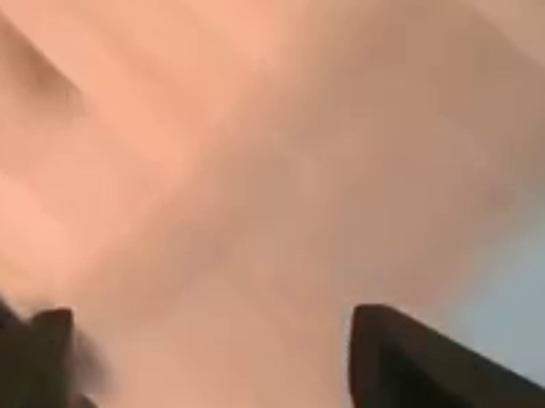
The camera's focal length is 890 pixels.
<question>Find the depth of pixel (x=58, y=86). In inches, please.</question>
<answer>11 in</answer>
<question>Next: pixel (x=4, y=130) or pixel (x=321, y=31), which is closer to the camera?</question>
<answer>Pixel (x=321, y=31)</answer>
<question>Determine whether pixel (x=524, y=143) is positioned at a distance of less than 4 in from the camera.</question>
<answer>No</answer>
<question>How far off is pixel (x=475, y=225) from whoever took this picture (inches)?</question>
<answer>9 in</answer>
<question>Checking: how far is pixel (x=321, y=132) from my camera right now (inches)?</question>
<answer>9 in</answer>
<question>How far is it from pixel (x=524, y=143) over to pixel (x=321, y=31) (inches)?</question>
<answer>2 in</answer>
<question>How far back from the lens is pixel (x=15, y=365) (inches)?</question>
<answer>3 in</answer>
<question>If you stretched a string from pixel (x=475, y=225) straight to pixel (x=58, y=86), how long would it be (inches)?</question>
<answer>5 in</answer>
